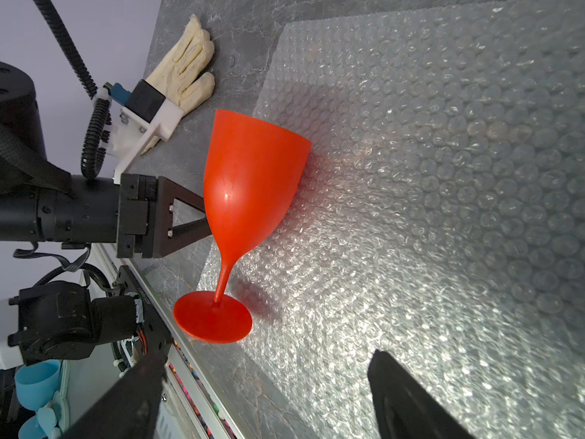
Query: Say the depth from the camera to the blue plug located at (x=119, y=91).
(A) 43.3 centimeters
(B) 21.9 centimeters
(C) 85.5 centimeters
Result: B
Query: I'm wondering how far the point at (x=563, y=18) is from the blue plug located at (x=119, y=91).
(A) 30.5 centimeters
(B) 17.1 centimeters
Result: A
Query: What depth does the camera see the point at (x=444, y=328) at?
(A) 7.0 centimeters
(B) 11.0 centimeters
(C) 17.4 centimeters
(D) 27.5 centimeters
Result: C
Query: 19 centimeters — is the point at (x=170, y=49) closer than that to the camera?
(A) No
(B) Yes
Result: A
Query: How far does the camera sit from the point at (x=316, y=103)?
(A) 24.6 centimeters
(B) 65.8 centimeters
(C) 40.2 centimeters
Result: A
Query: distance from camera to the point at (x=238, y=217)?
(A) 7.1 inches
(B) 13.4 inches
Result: A
